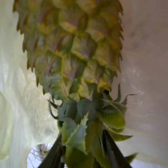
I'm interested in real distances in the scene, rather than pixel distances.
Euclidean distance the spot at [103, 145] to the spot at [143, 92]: 10.4 centimetres
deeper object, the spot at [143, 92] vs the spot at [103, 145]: the spot at [143, 92]
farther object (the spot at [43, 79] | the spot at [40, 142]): the spot at [40, 142]
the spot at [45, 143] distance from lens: 15.8 centimetres
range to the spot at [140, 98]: 14.4 centimetres
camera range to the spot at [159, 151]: 14.5 centimetres
